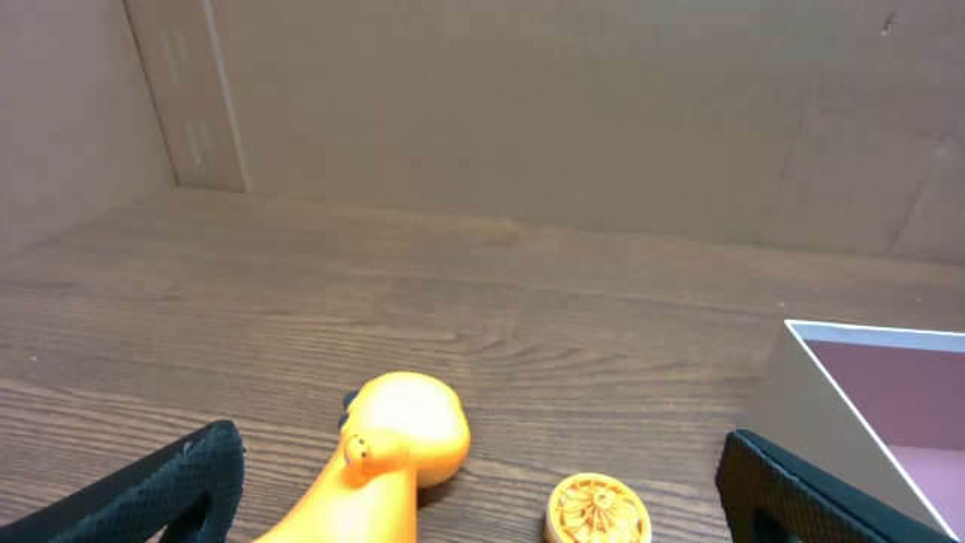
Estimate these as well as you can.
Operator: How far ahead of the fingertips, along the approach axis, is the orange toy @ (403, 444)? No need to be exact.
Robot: about 0.10 m
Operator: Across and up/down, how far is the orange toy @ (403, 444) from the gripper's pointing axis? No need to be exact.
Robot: 0.04 m to the left / 0.10 m down
